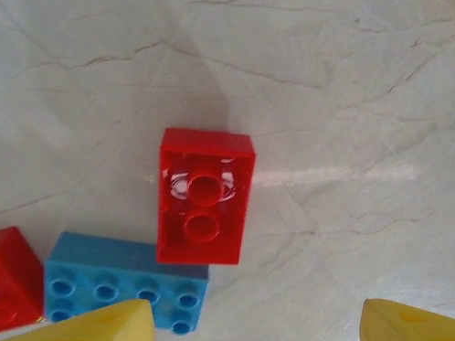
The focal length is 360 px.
Reading the image from left to right, which do you come to first, the blue brick at pixel (123, 285) or the red brick at pixel (203, 196)?
the blue brick

In a mirror-image copy of this picture, where would the blue brick at pixel (123, 285) be relative to the red brick at pixel (203, 196): left or right?
right

